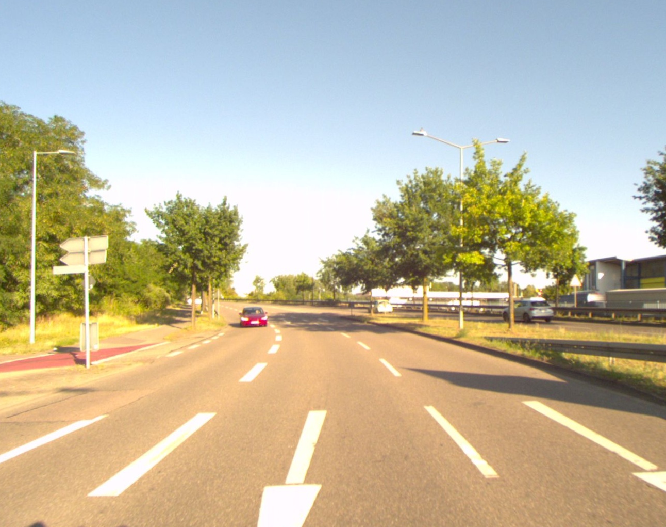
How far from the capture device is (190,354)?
1672cm

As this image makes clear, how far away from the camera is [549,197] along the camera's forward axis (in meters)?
20.4

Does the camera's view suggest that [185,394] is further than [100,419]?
Yes

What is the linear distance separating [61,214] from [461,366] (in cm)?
2731

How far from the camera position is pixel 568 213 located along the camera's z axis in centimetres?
1895

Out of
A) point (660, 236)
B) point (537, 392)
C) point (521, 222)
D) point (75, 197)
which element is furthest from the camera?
point (75, 197)

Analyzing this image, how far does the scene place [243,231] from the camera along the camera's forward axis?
3087cm

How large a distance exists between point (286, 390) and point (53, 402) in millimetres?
4269

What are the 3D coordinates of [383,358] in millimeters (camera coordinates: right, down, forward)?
(1569, 2868, 13824)

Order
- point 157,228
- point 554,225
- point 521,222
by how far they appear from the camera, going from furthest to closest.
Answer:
point 157,228
point 521,222
point 554,225

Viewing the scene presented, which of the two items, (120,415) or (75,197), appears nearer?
(120,415)

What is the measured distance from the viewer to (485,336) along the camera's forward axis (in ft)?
61.6

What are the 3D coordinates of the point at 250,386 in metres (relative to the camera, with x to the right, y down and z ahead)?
(-1.71, 2.63, 9.89)

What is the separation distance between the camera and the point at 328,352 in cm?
1611

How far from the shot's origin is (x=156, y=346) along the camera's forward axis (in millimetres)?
21164

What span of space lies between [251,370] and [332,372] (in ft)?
7.29

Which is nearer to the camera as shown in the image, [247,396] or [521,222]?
[247,396]

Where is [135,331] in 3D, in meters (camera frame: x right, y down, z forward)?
(-11.50, 4.09, 28.18)

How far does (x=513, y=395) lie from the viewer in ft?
25.6

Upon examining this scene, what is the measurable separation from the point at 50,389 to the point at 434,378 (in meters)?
8.20

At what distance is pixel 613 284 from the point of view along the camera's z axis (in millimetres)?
44457

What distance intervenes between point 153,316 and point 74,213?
14115 mm

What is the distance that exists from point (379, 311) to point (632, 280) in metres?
24.9
